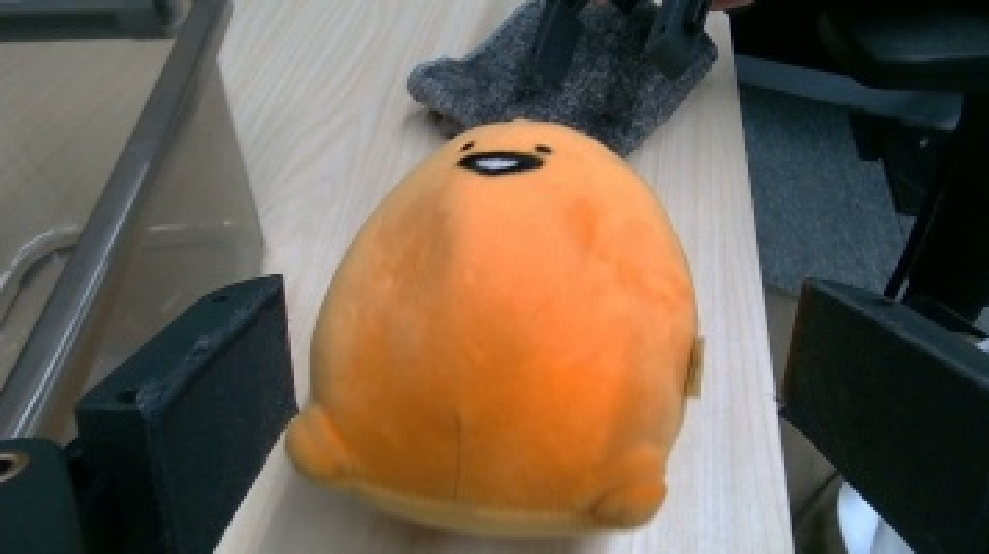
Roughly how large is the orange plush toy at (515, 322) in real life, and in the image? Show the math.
Actual size ≈ 13.2 cm
Edges: (456, 526), (571, 130)
Size in pixels = √((571 - 456)² + (526 - 130)²) = 412 px
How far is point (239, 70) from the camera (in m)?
0.408
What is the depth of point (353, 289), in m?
0.189
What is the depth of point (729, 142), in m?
0.360
